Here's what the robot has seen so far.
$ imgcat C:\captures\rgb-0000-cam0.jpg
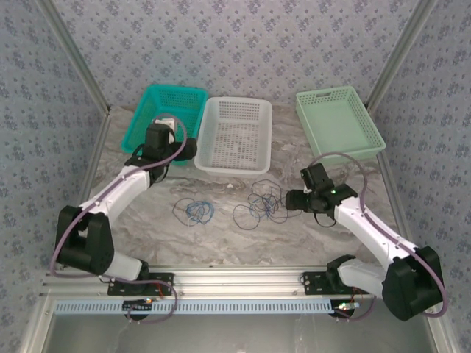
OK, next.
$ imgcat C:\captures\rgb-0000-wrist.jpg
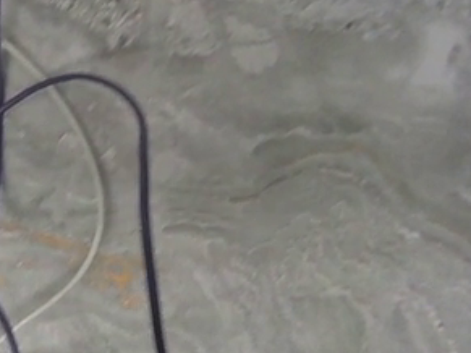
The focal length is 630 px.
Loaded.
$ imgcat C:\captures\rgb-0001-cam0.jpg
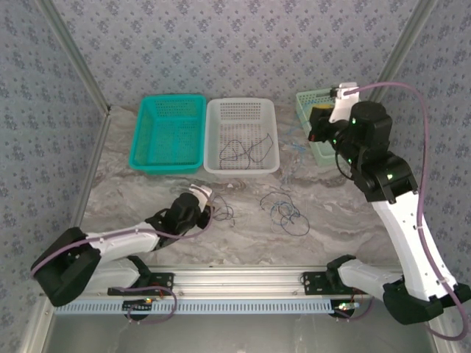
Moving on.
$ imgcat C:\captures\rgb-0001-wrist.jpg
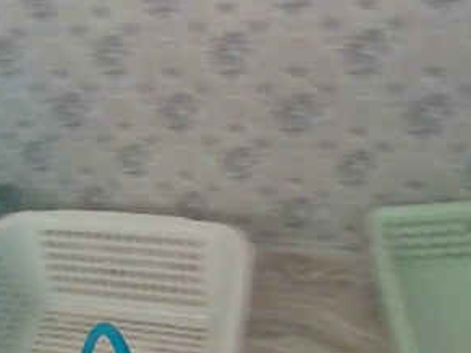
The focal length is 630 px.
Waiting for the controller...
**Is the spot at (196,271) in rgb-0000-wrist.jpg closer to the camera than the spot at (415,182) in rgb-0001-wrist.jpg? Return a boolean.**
true

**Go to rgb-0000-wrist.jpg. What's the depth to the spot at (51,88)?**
0.168 m

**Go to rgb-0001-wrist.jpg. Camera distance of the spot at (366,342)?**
0.611 m

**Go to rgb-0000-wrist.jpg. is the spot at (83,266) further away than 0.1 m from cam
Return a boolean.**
true

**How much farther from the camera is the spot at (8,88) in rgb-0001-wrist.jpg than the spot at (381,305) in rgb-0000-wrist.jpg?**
0.471 m

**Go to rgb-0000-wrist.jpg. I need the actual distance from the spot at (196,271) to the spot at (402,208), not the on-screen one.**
0.055 m

